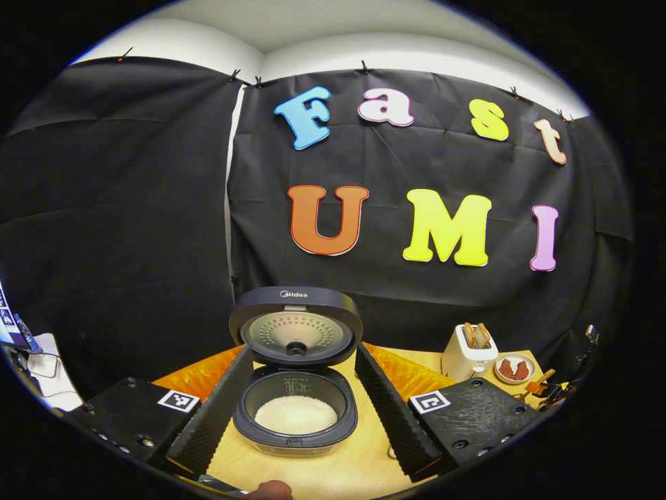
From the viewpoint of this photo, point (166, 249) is 58.8 centimetres away.
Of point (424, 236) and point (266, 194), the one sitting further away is point (266, 194).
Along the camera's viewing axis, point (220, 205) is 76.4 centimetres out.
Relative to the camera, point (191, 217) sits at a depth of 66.1 centimetres.
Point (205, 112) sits 58.4 centimetres from the camera.
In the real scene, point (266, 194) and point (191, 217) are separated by 29.9 centimetres, point to point.
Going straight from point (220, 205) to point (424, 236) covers 74.3 centimetres.
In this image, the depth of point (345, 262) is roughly 74.8 centimetres.
